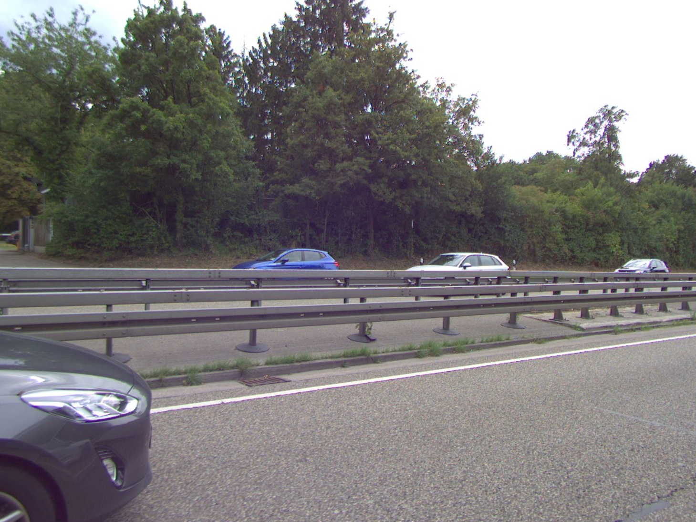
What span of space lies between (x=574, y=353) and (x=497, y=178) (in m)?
30.2

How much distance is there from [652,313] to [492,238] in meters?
24.1

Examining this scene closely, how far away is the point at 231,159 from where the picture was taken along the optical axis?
22647mm

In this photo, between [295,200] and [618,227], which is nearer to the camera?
[295,200]

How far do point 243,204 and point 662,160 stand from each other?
74586 mm

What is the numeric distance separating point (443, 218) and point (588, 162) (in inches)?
1084

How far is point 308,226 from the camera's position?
1100 inches

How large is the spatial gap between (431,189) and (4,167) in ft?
143

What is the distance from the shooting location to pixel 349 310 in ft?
24.7

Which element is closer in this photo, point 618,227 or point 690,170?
point 618,227

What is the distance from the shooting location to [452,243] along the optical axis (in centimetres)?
3425

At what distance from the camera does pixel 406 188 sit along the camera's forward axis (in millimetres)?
27844

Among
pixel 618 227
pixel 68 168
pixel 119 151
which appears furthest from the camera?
pixel 618 227

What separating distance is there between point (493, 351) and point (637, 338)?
12.8 feet

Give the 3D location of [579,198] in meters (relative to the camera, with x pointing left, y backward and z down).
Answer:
(-22.02, -46.51, -5.78)

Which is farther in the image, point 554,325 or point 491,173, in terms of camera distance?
point 491,173

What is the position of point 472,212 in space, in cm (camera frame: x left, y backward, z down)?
(-876, -3385, -333)

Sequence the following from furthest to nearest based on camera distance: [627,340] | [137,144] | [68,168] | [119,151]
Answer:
[68,168]
[119,151]
[137,144]
[627,340]

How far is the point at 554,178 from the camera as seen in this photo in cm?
7465

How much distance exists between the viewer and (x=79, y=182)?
2191 cm

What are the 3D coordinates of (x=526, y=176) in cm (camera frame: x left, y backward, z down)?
(-2795, -7603, -1278)

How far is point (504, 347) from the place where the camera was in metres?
7.90

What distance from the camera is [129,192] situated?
25162 mm
